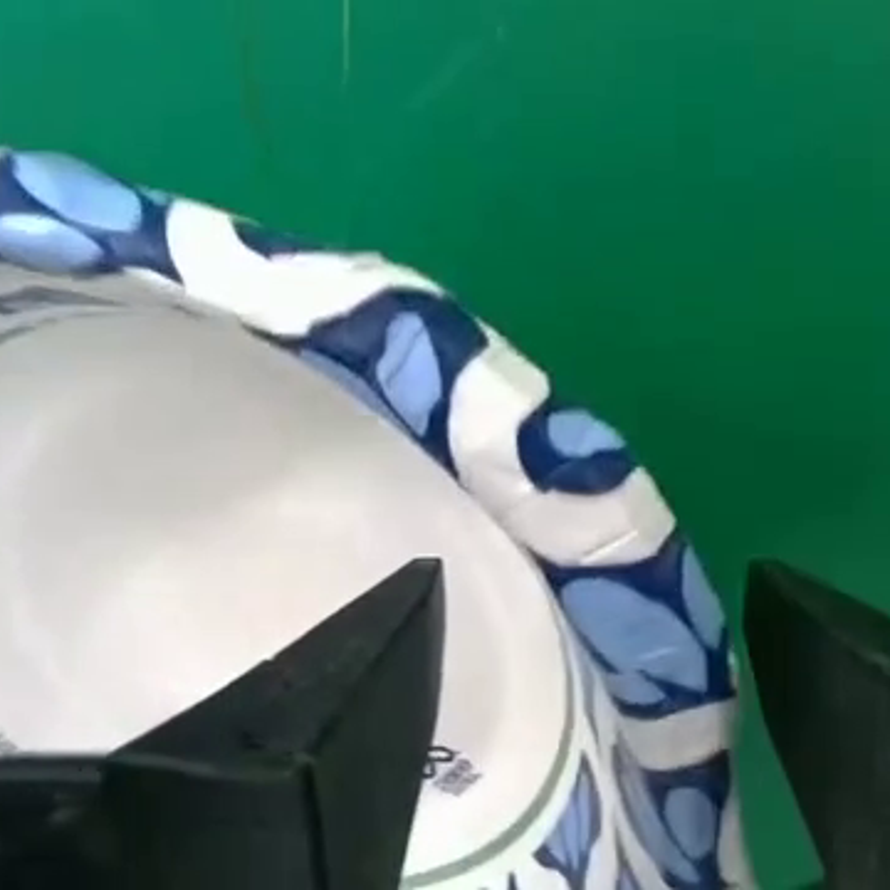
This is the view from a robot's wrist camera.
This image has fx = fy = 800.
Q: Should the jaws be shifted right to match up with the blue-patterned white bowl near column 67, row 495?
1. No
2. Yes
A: 1
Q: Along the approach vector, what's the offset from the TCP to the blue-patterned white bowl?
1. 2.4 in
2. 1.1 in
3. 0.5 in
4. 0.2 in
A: 2
